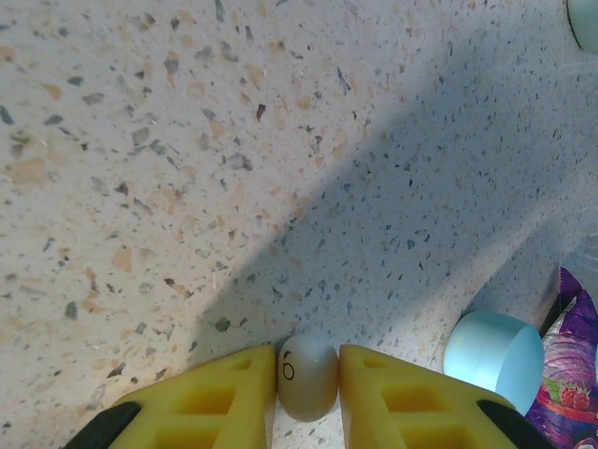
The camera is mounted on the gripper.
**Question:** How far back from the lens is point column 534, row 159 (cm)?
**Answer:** Roughly 17.9 cm.

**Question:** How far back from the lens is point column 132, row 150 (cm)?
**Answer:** Roughly 6.4 cm.

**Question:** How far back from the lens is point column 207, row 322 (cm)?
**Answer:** Roughly 8.0 cm.

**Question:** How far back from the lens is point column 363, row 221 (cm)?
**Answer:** Roughly 10.7 cm.

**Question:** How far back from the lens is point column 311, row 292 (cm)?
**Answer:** Roughly 9.9 cm.

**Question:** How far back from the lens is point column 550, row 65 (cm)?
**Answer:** Roughly 17.1 cm.

